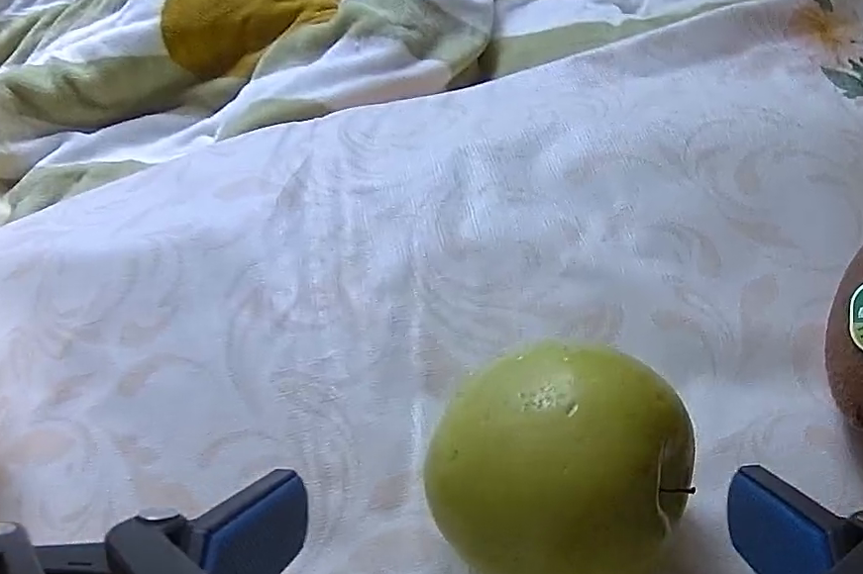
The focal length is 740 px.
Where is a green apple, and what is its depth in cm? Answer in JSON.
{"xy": [559, 468], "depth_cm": 12.6}
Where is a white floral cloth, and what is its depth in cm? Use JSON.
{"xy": [419, 232], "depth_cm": 21.1}
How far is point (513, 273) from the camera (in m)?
0.203
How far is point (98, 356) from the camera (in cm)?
19.2
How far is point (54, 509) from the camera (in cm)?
16.6
